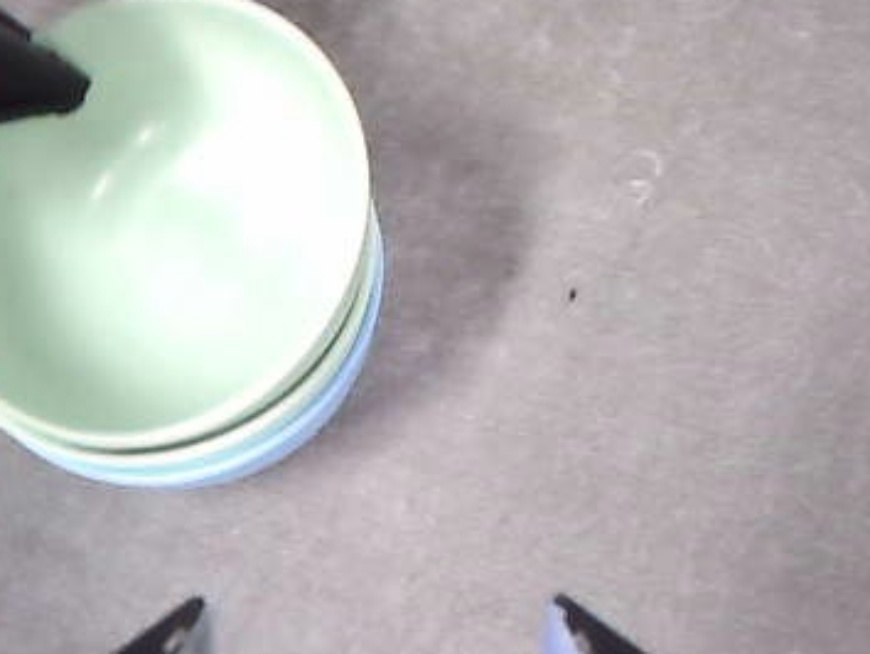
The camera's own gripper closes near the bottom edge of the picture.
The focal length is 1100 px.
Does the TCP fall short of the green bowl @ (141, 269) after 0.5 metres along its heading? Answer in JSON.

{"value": false}

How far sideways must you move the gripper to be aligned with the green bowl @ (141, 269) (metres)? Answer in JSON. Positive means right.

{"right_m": -0.079}

